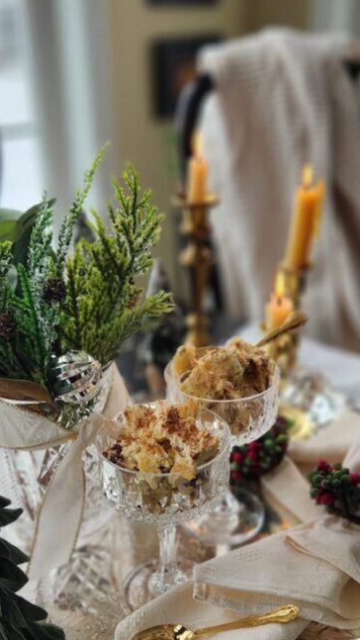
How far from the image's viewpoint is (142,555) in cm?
61

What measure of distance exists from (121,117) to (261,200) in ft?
2.60

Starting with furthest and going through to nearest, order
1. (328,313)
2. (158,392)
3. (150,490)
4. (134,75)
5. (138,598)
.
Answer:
(134,75), (328,313), (158,392), (138,598), (150,490)

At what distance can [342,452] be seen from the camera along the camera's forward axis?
2.22 feet

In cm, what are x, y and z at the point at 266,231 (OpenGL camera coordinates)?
(18, 18, -138)

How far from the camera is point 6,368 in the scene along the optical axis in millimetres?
498

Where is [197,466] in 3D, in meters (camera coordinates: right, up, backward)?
(0.01, -0.11, -0.46)

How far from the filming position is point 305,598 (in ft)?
1.59

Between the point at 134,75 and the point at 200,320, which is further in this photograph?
the point at 134,75

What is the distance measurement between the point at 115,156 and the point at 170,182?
0.86 feet

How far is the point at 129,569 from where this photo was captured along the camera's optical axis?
590 mm

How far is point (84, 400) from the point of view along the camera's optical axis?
0.49 metres

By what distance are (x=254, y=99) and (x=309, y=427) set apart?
0.80 meters

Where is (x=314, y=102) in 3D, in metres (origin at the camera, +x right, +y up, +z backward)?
(0.26, 0.43, -1.31)

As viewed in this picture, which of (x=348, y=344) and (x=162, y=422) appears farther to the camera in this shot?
(x=348, y=344)

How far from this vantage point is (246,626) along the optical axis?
478mm

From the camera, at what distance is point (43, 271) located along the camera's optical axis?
0.48m

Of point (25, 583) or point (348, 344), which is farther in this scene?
point (348, 344)

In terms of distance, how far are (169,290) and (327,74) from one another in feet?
2.53

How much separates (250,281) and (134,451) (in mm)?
951

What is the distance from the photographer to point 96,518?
635mm

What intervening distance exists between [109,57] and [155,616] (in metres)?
1.71

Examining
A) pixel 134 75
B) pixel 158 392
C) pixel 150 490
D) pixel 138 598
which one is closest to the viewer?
pixel 150 490
